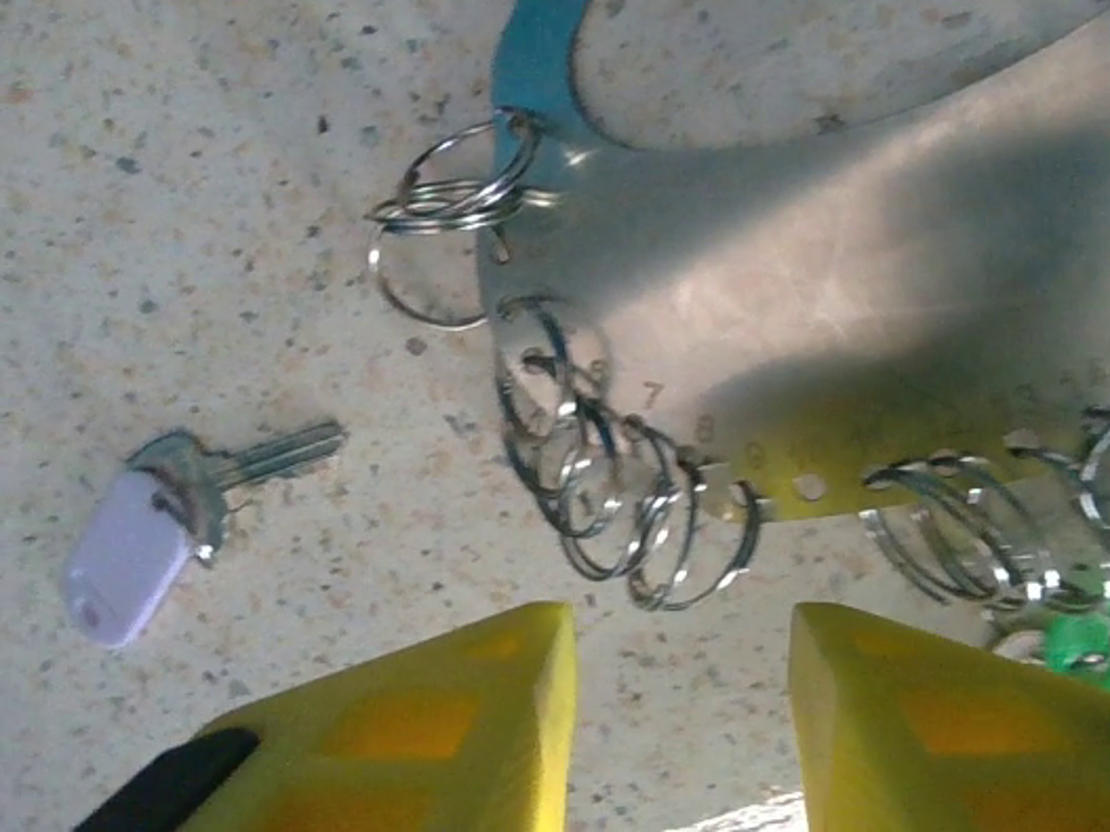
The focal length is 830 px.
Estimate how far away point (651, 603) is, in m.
0.137
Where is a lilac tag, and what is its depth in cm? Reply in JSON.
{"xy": [123, 561], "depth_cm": 16.6}
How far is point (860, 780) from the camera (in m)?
0.061
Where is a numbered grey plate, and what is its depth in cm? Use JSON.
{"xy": [898, 306], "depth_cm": 11.6}
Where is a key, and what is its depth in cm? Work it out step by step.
Pixel: (266, 453)
Edge pixels: (137, 449), (224, 542)
Size in the image = sqrt((224 - 137)^2 + (542 - 449)^2) = 127 px
True size ≈ 2.5 cm
Depth = focal length * true size / size in the image = 830 * 2.5 / 127 = 16.3 cm
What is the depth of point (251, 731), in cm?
6.3
